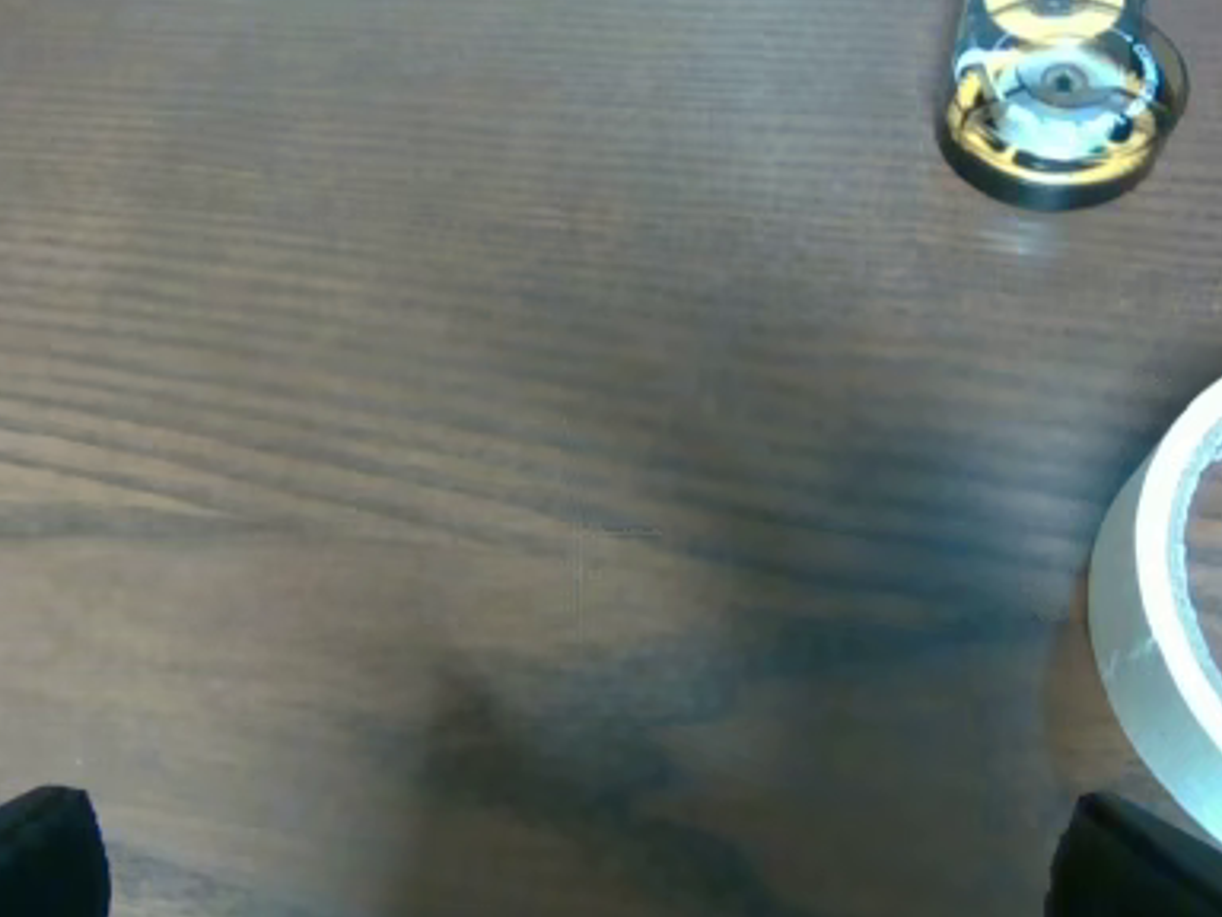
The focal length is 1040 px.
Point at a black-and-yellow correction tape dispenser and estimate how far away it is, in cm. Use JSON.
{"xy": [1064, 68], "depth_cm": 21.4}
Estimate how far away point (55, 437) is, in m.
0.222
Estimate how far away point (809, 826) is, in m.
0.169
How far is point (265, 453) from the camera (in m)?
0.213
